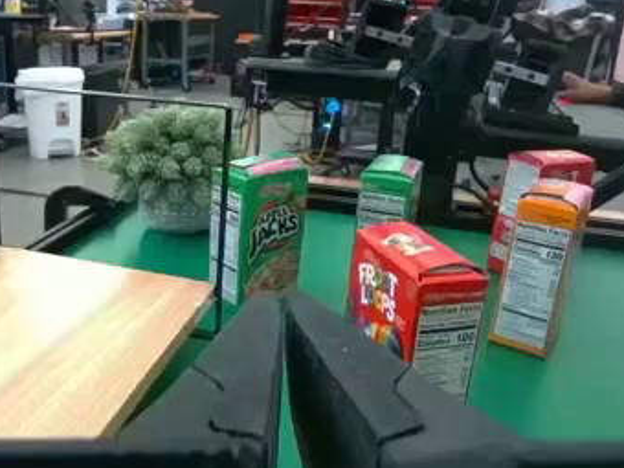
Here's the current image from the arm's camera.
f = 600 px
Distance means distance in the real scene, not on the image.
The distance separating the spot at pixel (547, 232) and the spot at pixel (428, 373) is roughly 18.4 centimetres.
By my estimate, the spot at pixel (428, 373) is 31.6 centimetres from the camera.
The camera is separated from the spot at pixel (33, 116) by 375.7 centimetres.
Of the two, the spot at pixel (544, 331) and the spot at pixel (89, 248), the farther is the spot at pixel (89, 248).
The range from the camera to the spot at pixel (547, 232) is 44.6 centimetres.
